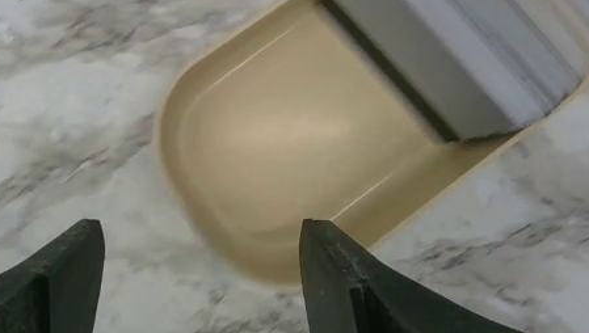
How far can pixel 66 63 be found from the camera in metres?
0.242

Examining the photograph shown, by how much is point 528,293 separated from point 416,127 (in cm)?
10.0

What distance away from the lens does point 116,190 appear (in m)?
0.248

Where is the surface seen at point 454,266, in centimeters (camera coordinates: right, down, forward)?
(7.6, 4.8, 28.3)

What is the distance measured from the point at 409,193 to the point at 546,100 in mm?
66

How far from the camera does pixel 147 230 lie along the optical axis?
0.252 metres

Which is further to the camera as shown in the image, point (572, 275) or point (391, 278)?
point (572, 275)

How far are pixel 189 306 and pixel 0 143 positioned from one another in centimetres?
11.1

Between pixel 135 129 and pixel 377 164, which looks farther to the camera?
pixel 377 164

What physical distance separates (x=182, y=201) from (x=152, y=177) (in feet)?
0.057

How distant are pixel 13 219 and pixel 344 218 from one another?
0.486 ft

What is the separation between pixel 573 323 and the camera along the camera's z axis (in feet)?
0.975

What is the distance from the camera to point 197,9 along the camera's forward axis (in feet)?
0.834

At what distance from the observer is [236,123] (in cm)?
25.8

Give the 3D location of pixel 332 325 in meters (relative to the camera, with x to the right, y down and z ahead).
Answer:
(0.007, 0.031, 0.112)

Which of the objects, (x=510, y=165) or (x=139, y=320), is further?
(x=510, y=165)

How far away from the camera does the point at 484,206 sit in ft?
0.938

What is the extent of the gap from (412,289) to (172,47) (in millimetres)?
187

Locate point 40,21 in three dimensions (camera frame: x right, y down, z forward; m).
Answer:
(-0.113, -0.064, 0.239)

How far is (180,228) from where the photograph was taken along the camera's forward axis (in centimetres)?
25.5

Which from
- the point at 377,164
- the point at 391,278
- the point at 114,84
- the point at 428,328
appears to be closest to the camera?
the point at 428,328

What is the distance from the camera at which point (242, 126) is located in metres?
0.258

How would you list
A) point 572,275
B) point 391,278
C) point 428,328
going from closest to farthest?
point 428,328 → point 391,278 → point 572,275
